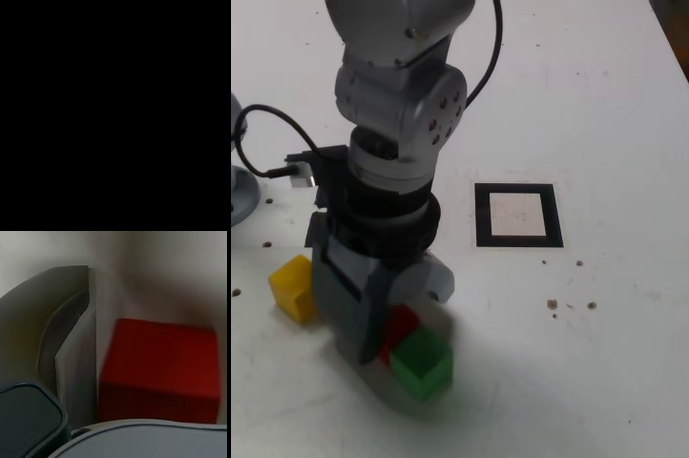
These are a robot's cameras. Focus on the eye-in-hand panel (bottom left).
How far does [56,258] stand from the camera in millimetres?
138

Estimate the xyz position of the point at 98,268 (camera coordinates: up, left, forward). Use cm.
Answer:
(2.8, 0.5, 13.9)

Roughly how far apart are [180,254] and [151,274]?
0.040 ft

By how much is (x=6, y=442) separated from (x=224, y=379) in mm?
111

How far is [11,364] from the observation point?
0.262ft

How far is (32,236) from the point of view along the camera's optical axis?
0.135m

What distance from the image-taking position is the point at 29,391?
0.074 meters

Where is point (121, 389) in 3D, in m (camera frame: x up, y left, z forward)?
(-0.013, -0.002, 0.115)

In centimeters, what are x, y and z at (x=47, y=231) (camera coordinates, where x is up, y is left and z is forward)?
(4.0, 2.3, 13.3)

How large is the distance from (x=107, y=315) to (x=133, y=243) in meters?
0.030

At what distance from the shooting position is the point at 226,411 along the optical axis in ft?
0.550

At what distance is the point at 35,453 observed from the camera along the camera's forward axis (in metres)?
0.065

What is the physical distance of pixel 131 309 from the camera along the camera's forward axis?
146 millimetres

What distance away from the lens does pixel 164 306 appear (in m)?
0.143

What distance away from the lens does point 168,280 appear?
137 millimetres
